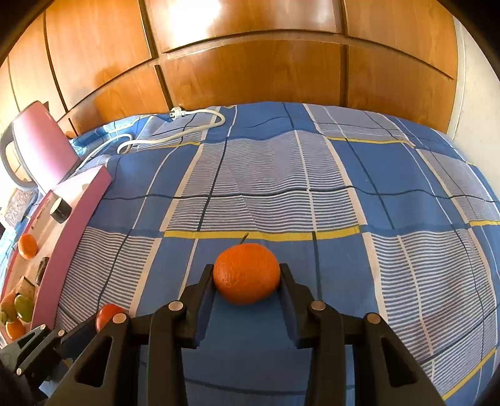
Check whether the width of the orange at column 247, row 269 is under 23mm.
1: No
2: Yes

1

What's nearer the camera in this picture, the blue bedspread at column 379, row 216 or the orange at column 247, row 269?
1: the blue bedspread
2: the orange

2

